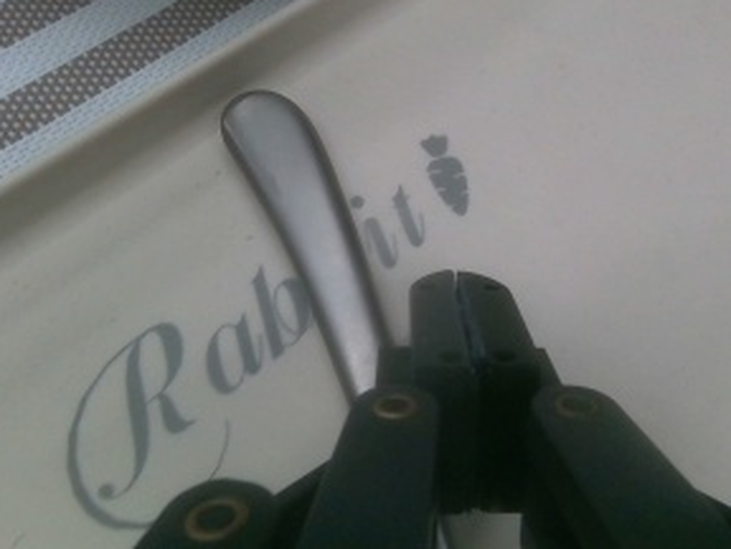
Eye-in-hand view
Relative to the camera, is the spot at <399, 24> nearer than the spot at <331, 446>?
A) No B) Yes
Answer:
A
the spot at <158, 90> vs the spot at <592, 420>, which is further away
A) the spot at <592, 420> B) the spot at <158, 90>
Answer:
B
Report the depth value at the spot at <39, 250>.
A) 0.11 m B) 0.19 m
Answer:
A
